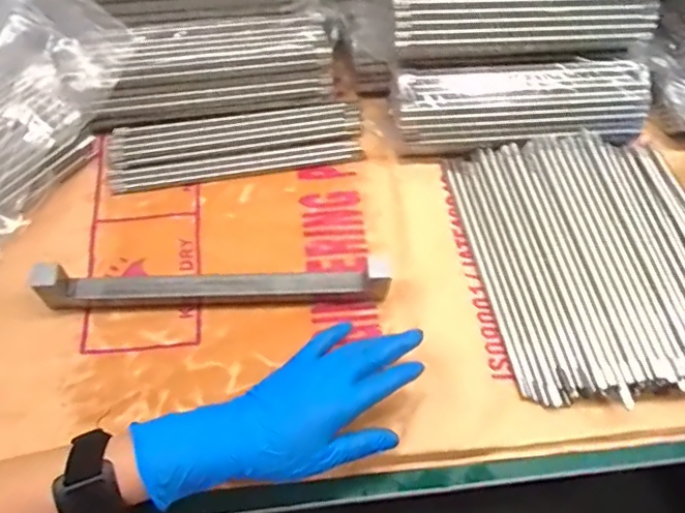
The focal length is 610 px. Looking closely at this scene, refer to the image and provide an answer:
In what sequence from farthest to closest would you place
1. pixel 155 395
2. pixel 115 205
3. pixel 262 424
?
1. pixel 115 205
2. pixel 155 395
3. pixel 262 424

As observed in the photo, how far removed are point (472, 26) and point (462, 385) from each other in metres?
0.31

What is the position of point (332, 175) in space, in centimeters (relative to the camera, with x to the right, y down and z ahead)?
(-0.9, -7.7, 58.0)

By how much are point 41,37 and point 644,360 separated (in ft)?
1.72

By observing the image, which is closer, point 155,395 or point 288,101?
point 155,395

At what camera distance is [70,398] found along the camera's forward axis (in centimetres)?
45.6

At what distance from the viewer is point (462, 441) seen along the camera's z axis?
46.3cm

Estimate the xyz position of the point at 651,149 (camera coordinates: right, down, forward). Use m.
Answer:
(0.307, -0.106, 0.608)

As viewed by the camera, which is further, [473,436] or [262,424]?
[473,436]

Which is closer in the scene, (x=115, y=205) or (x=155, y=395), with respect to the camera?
(x=155, y=395)

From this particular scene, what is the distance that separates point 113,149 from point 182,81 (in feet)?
0.29

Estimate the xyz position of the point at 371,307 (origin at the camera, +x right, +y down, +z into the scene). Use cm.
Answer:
(2.5, 4.3, 51.6)

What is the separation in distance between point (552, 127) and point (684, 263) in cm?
17.1

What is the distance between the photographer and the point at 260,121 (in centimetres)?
58.9

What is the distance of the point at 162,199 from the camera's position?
55.3 centimetres

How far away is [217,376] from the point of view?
47.3cm

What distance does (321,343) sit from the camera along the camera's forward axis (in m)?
0.46

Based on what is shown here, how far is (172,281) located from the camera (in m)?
0.50

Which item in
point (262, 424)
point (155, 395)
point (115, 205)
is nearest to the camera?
point (262, 424)

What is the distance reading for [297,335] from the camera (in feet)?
1.62

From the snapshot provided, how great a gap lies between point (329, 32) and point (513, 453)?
1.333 feet

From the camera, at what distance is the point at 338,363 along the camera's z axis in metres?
0.44

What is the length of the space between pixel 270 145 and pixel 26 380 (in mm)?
292
